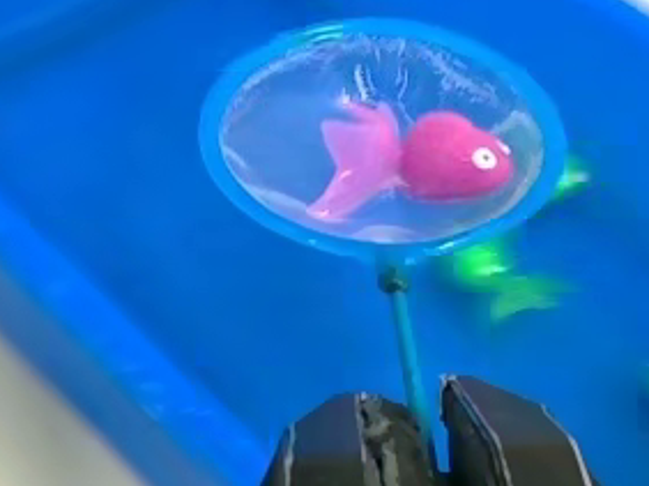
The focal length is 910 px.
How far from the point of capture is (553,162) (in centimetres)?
21.4

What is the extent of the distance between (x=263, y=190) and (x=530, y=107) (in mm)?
58

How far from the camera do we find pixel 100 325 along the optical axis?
0.611 ft

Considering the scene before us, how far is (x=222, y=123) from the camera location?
0.194 meters

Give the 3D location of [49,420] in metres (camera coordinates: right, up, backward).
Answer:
(-0.077, -0.050, -0.250)

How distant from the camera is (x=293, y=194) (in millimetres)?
198

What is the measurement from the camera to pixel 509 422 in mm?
76

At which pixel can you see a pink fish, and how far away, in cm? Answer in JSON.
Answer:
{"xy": [424, 153], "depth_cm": 20.8}

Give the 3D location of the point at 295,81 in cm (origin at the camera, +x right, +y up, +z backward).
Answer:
(-0.6, 3.3, -19.1)

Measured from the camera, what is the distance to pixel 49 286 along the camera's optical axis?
0.627 feet

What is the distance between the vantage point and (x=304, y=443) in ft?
0.249

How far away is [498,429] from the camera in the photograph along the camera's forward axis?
0.244 ft
